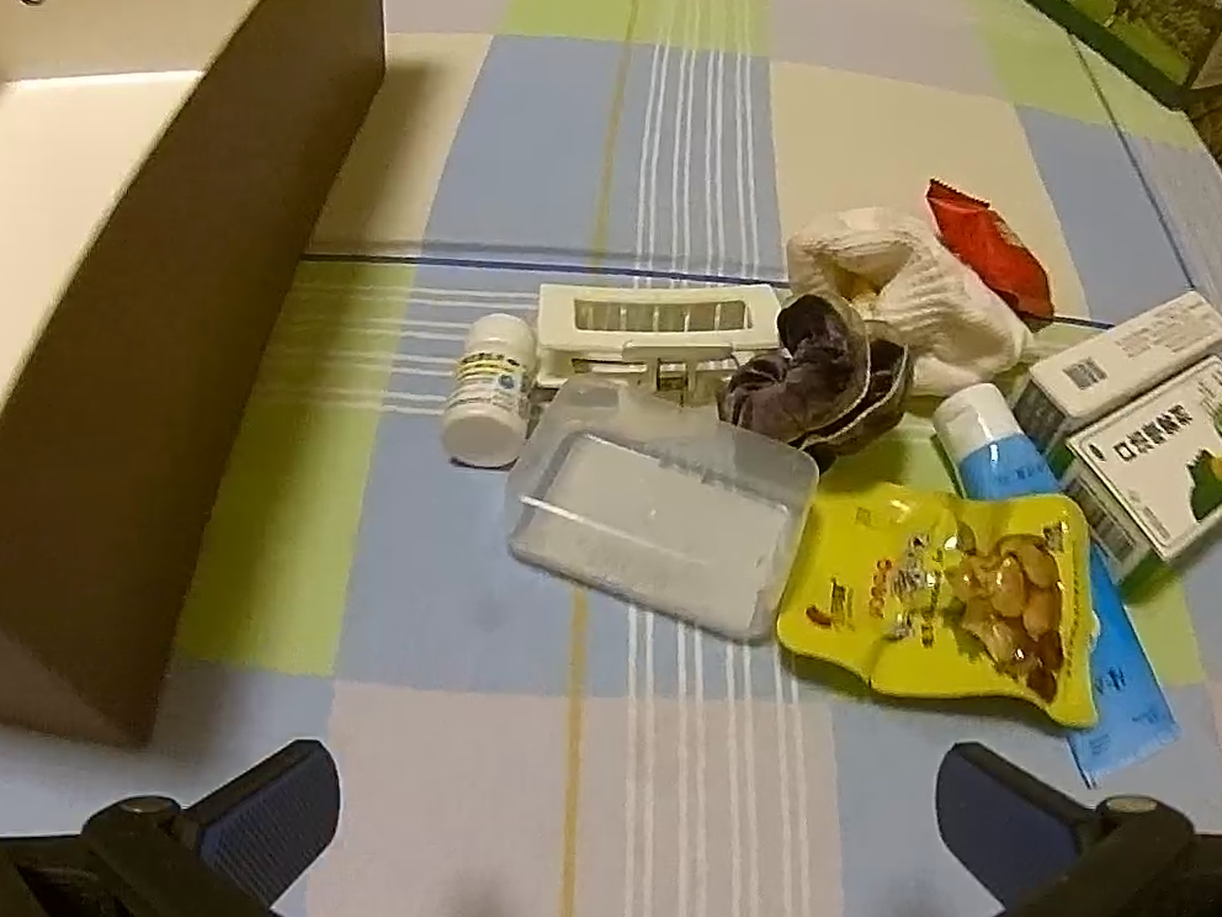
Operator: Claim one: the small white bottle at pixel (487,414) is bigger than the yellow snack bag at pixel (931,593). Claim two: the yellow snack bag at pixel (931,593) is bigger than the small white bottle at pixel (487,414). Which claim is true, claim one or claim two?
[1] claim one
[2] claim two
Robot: [2]
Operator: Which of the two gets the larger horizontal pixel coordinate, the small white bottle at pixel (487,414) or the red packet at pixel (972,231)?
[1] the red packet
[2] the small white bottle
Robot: [1]
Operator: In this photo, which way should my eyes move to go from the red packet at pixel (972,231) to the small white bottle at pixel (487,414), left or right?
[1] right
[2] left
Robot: [2]
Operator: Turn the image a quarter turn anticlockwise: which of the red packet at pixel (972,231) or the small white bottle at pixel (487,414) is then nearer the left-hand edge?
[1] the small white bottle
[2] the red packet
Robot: [2]
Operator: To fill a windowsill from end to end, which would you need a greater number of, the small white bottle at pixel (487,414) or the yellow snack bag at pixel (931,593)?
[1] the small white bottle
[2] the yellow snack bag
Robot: [1]
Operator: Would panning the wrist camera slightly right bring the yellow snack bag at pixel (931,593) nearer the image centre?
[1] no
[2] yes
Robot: [2]
